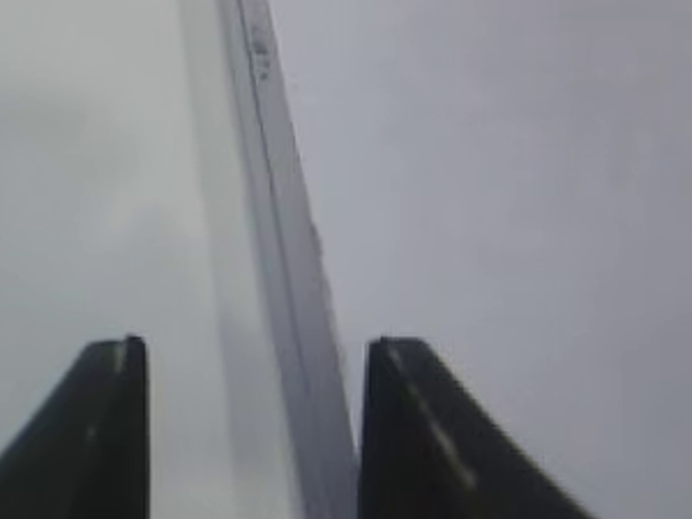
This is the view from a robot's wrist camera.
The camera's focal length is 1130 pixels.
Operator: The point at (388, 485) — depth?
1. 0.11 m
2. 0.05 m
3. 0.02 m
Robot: 1
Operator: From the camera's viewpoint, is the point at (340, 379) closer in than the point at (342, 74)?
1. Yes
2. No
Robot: 1
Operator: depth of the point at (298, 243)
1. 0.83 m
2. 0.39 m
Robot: 2
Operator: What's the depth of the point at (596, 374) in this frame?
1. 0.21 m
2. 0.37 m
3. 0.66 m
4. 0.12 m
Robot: 2
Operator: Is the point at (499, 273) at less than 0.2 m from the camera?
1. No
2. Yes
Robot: 1
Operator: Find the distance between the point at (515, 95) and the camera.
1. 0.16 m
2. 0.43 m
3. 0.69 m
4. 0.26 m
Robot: 2
